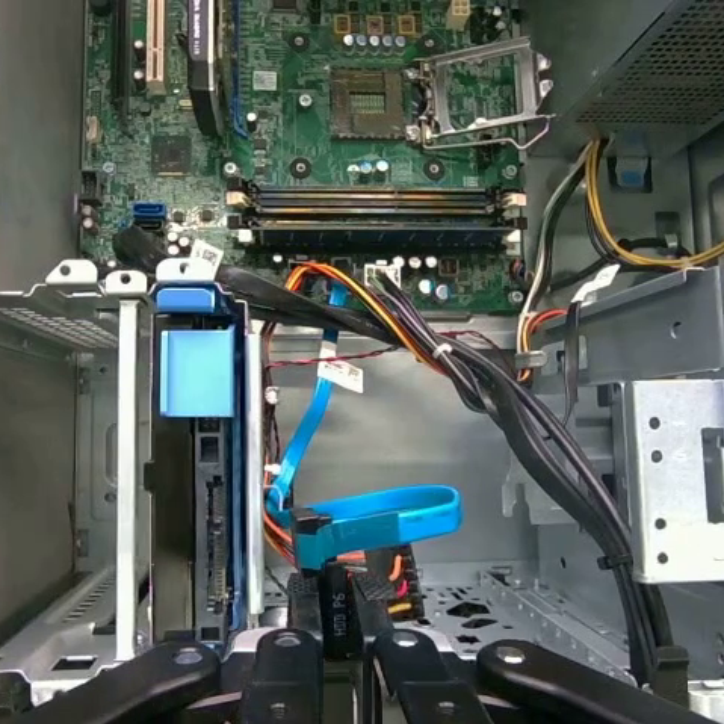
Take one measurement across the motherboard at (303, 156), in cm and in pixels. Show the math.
True size ≈ 24.2 cm
Edge pixels: (83, 156), (519, 156)
Size in pixels = 519 - 83 = 436 px
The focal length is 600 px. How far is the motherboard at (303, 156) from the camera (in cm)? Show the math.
Distance from the camera = focal length * true size / size in pixels = 600 * 24.2 / 436 = 33.3 cm
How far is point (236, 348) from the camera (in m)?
0.188
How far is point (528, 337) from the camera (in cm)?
30.9
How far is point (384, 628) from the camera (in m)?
0.124
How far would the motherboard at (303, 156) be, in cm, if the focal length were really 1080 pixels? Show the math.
Distance from the camera = focal length * true size / size in pixels = 1080 * 24.2 / 436 = 59.9 cm
